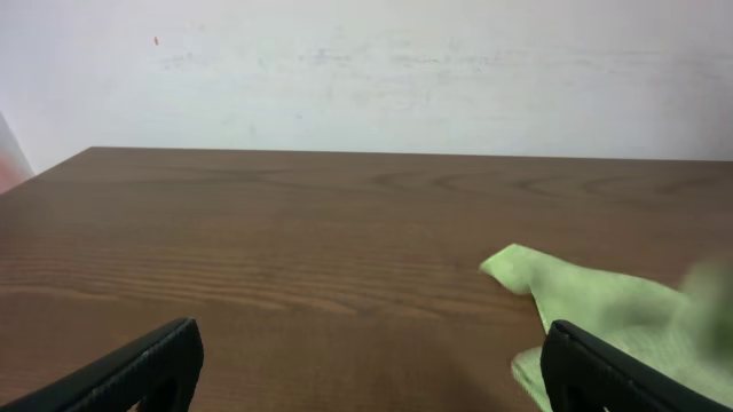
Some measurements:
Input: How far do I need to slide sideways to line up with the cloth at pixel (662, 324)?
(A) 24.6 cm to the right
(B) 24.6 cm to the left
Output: A
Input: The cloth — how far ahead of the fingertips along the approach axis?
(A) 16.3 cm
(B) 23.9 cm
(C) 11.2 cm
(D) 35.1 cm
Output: A
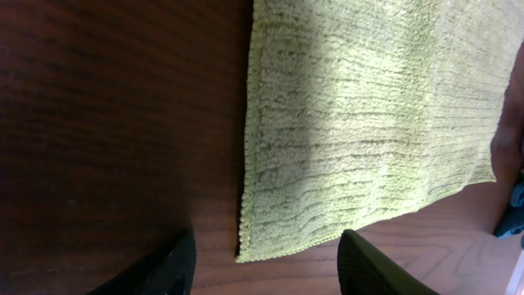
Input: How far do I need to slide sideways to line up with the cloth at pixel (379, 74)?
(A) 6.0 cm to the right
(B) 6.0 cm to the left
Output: A
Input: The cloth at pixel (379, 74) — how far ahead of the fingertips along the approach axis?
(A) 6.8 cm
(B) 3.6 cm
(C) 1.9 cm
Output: A
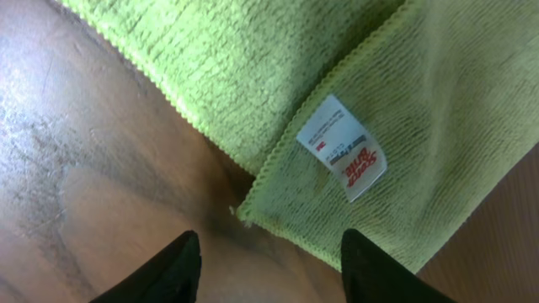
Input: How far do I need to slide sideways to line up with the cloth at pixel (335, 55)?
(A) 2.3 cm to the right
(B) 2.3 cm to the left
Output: A
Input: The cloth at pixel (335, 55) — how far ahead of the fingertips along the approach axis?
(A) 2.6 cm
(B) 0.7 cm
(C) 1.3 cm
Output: A
